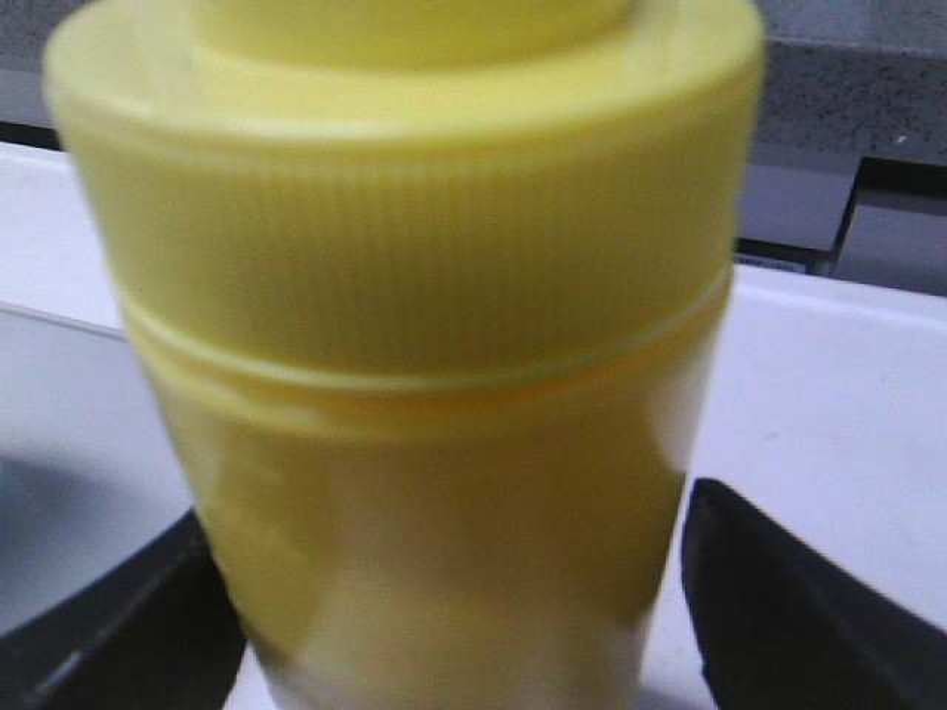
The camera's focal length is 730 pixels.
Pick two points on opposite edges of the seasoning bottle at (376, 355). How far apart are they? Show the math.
Real size ≈ 6.9 cm
Edge pixels: (139, 355), (713, 355)
Size in the image = 713 − 139 = 574 px
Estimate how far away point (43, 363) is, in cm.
23.1
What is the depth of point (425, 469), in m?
0.070
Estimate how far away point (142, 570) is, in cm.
8.8
